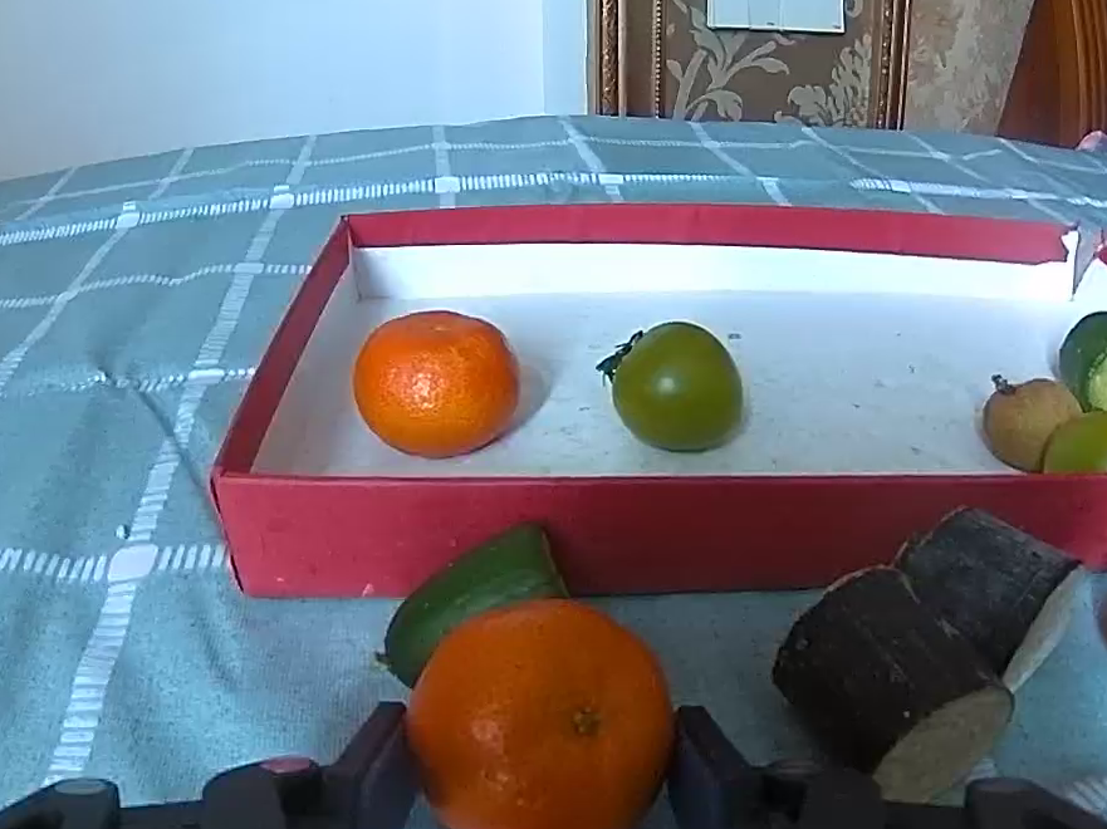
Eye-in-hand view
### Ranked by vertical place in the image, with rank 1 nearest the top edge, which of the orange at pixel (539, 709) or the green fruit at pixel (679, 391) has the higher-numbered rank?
the orange

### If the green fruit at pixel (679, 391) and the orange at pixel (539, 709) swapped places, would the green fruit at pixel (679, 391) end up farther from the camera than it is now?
no

